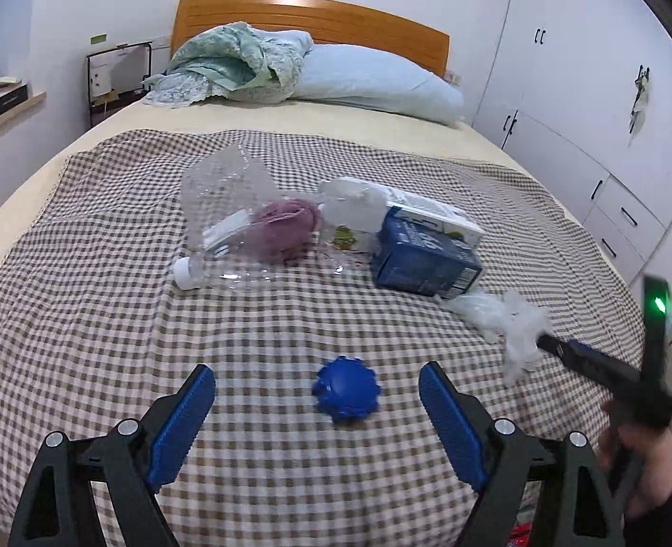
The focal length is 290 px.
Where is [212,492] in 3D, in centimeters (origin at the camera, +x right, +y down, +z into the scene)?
(-7.8, 14.0, 13.7)

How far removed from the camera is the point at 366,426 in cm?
19.6

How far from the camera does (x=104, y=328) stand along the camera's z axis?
198mm

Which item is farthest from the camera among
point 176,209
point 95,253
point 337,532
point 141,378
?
point 176,209

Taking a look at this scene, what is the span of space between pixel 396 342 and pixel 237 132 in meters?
0.589

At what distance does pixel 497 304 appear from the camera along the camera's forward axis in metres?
0.281

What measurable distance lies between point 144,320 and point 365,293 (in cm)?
21.7

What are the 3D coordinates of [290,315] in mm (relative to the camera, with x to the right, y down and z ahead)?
(-40, 37, 255)

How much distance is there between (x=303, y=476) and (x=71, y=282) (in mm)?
300

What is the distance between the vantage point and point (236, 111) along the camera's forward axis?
2.549 feet

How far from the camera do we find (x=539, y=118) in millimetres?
1270

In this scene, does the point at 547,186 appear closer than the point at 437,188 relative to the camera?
No

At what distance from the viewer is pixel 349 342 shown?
0.817ft

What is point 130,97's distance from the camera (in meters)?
1.143

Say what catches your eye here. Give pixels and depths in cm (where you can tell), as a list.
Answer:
- round blue toothed cap [347,389]: 19.3 cm
- crumpled white plastic film [509,322]
- brown-and-white checked bedspread [82,331]: 18.7 cm
- white cap [183,273]: 24.2 cm

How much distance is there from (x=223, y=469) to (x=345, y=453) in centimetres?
8.5

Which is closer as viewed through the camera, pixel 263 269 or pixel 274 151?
pixel 263 269

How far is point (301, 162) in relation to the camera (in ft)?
1.723
